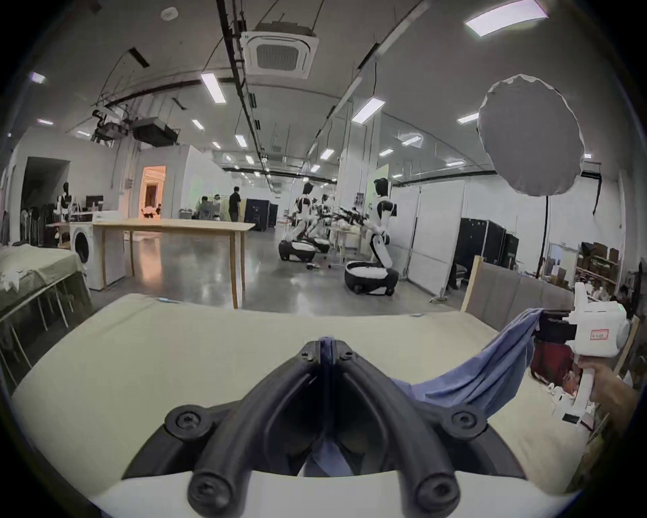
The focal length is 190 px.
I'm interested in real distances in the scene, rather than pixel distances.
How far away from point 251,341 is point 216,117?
339.04 inches

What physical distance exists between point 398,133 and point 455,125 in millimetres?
2364

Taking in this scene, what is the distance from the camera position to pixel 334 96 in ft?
15.487

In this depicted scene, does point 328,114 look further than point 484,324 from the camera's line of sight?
Yes

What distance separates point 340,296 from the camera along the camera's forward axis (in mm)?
2319

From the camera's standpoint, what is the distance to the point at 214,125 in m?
5.823

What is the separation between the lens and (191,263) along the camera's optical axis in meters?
2.735

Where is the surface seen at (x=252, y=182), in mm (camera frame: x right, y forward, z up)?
(-2979, 7314, 3236)

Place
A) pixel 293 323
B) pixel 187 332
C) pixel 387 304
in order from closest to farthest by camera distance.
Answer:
pixel 187 332, pixel 293 323, pixel 387 304

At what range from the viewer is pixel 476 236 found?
319.1 cm

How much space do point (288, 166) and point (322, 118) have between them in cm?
278.7

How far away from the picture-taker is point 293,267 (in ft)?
10.684

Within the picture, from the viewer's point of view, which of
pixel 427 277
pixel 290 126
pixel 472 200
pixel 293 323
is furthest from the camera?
pixel 290 126

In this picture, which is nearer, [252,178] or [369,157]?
[369,157]

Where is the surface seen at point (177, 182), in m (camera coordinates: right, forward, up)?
(-4.838, 4.782, 2.536)

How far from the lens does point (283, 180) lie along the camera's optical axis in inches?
299.89

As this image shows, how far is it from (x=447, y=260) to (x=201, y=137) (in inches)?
373.55

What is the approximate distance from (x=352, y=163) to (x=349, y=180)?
0.577 meters

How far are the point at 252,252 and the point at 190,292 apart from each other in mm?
2304

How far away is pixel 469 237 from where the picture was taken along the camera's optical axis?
11.059 ft

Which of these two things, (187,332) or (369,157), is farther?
(369,157)

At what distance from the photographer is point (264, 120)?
6537 mm

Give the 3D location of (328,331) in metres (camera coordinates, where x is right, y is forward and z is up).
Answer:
(0.018, 0.729, -0.284)
